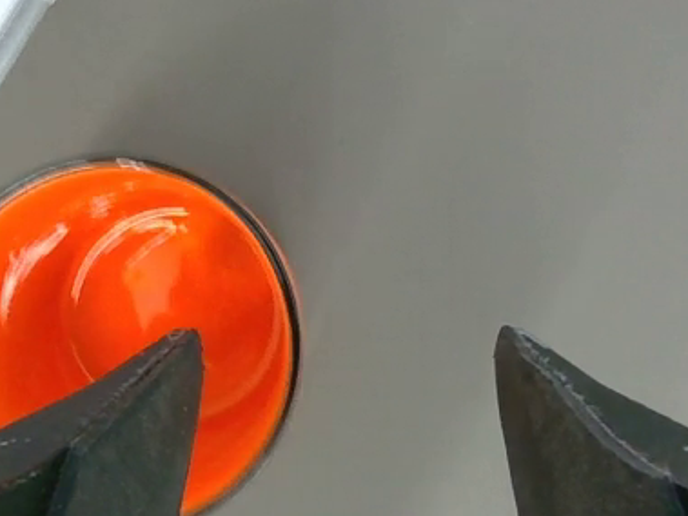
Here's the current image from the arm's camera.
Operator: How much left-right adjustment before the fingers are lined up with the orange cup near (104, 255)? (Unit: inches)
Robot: Left by 3.3 in.
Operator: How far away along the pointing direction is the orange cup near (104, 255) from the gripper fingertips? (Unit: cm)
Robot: 7.4 cm.
